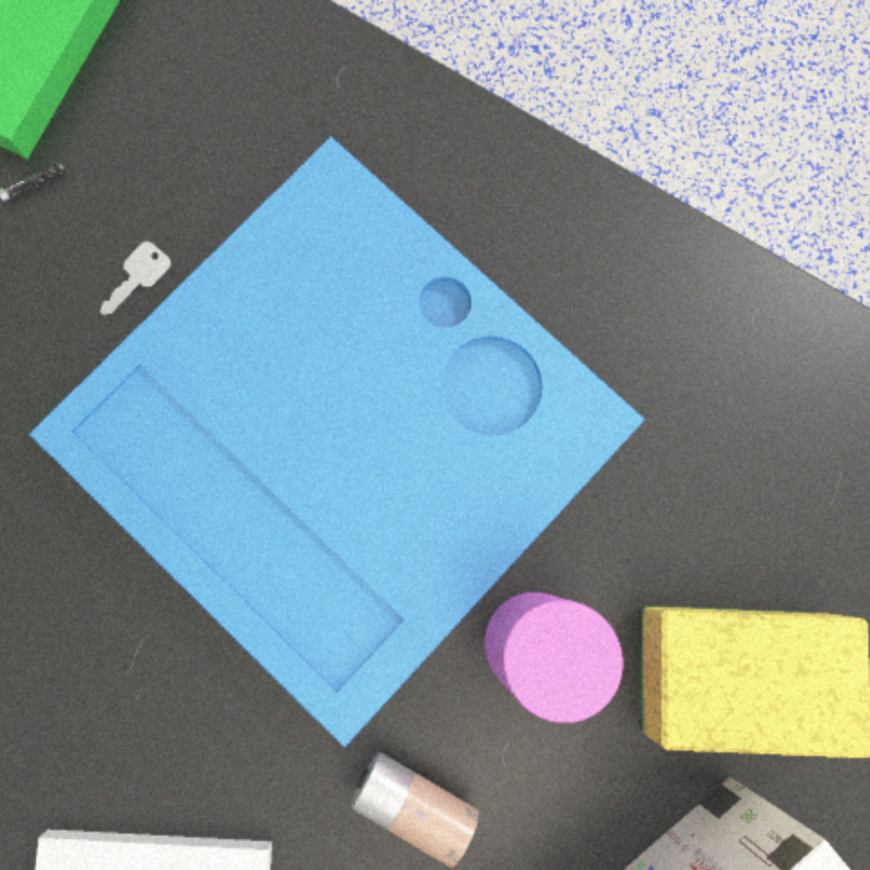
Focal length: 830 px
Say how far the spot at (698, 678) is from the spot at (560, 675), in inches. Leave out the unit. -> 2.7
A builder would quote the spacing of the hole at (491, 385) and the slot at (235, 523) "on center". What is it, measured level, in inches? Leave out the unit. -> 5.2
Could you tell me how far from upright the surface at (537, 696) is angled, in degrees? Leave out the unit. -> 90
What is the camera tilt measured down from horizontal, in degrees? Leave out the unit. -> 82
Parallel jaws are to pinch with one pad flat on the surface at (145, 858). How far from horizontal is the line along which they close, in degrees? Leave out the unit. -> 90
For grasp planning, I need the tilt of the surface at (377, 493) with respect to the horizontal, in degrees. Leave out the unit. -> 0
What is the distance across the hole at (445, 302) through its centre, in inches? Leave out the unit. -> 1.0
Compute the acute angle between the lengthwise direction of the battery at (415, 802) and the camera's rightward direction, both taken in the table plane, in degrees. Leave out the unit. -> 29
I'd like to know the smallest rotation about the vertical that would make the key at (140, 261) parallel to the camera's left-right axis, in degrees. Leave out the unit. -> 50
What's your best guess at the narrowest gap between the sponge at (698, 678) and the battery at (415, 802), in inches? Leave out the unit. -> 3.2
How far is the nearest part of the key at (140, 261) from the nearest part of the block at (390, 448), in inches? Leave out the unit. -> 0.7
